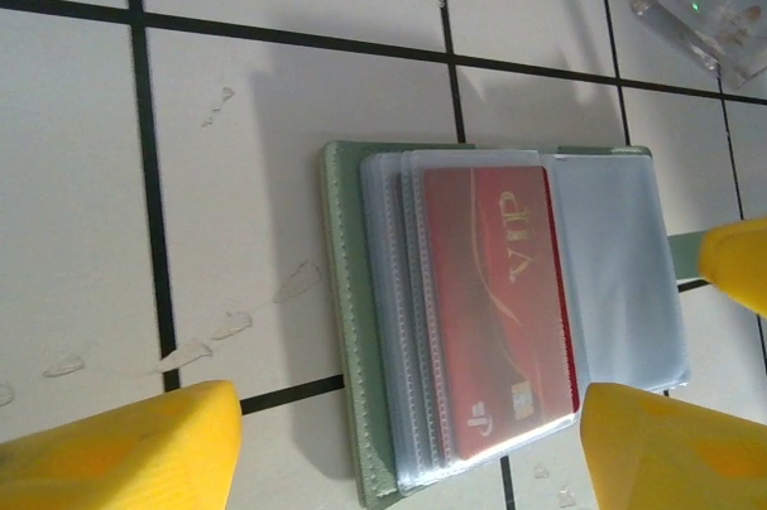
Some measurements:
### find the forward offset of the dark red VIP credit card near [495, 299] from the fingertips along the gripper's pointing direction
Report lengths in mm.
around 61 mm

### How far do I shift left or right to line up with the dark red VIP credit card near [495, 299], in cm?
2.8 cm right

